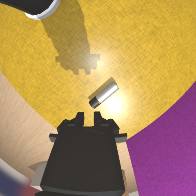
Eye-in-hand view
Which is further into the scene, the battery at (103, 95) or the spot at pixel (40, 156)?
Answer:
the spot at pixel (40, 156)
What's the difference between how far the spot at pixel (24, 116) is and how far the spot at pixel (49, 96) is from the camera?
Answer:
approx. 844 mm
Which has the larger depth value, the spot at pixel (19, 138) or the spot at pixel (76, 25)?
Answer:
the spot at pixel (19, 138)
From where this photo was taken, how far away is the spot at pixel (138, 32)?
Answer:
approx. 172 mm
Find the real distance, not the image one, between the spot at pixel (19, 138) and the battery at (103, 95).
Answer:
approx. 1893 mm
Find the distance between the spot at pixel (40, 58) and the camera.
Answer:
approx. 193 mm
